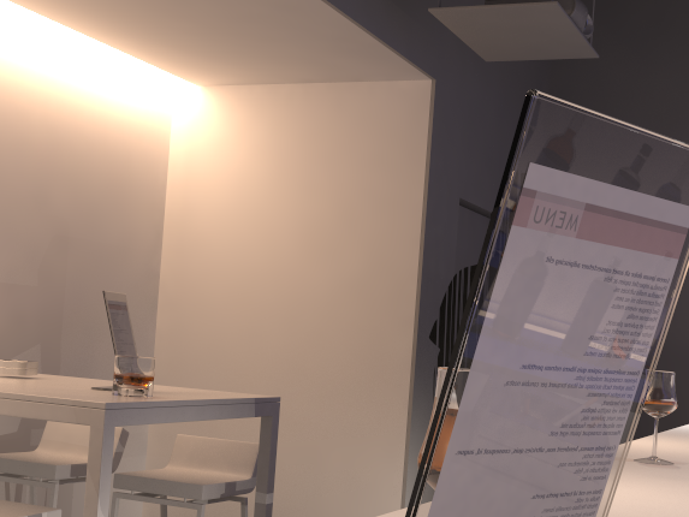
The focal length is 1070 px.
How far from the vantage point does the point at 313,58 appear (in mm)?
5017

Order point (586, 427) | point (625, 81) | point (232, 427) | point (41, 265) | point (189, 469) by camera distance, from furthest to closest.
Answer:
1. point (625, 81)
2. point (232, 427)
3. point (41, 265)
4. point (189, 469)
5. point (586, 427)

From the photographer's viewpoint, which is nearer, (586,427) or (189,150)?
(586,427)

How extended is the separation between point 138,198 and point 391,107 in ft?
4.57

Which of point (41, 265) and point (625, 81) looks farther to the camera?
point (625, 81)

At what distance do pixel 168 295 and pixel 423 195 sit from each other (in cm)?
152

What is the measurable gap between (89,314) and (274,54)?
1540mm

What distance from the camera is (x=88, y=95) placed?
5246 millimetres

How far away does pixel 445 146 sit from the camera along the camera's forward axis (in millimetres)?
5349

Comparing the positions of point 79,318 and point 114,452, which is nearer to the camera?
point 114,452

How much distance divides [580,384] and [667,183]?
0.12 metres

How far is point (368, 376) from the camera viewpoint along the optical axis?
5.19 m

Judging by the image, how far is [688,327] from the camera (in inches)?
255

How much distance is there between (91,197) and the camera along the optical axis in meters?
5.28

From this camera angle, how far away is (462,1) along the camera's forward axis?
5488mm

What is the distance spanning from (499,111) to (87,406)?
3.66 metres

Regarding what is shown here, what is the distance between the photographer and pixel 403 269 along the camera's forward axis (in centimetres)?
517

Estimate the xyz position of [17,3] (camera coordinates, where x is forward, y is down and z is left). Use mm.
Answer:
(4584, -1042, 1336)

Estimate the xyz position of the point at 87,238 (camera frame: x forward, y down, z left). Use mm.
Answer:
(5255, -90, 1231)

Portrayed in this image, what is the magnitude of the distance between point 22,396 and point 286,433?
2.33 meters

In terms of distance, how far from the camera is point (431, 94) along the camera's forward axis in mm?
5201

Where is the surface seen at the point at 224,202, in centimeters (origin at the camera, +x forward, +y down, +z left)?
(565, -29, 62)

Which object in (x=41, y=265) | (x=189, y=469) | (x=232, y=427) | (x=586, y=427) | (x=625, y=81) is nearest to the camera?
(x=586, y=427)
